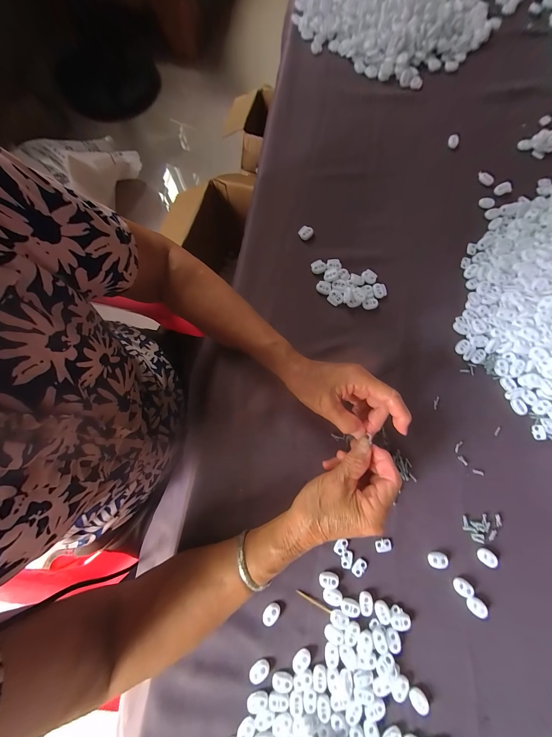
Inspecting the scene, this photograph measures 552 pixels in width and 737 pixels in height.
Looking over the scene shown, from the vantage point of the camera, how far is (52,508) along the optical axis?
0.659ft

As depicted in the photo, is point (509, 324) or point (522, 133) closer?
point (509, 324)

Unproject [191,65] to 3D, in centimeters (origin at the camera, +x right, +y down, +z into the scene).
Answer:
(-37.1, -132.1, 105.1)

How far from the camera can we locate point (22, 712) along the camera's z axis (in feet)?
0.571

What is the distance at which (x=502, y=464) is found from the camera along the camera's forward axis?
0.313 metres

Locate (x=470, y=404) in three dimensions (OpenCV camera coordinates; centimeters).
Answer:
(26.6, 5.0, 33.0)

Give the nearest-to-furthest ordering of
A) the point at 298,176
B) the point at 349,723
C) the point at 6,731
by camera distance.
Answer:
the point at 6,731, the point at 349,723, the point at 298,176

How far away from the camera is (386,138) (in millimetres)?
414

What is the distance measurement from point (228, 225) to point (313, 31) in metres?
0.438

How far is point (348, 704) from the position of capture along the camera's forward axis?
261 millimetres

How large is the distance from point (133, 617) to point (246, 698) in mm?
172

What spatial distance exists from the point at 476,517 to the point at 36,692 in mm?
450

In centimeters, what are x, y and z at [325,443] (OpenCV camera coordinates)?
(6.4, 9.8, 31.4)

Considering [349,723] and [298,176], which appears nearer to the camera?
[349,723]

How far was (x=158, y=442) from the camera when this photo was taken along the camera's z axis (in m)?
0.353

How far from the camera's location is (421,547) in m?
0.295

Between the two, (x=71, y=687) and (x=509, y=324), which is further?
(x=509, y=324)

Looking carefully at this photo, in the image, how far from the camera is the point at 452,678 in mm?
273

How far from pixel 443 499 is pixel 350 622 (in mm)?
181

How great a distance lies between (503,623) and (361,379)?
335 millimetres

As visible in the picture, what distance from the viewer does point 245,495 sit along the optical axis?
30.4 cm

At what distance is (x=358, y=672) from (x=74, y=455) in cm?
37.9

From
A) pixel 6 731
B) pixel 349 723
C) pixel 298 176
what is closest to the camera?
pixel 6 731
